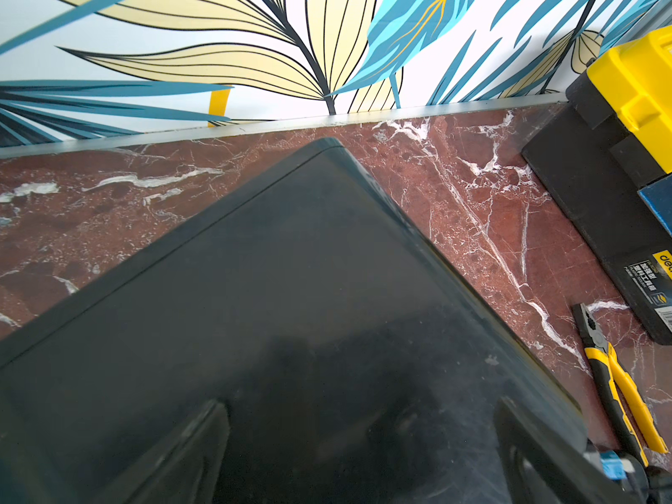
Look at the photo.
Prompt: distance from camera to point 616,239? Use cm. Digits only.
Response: 35.3

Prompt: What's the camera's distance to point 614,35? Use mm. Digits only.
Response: 443

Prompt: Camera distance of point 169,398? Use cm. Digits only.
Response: 11.5

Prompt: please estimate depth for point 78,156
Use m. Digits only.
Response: 0.321

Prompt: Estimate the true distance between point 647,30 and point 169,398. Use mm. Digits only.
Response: 777

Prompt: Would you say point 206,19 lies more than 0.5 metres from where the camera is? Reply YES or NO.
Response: NO

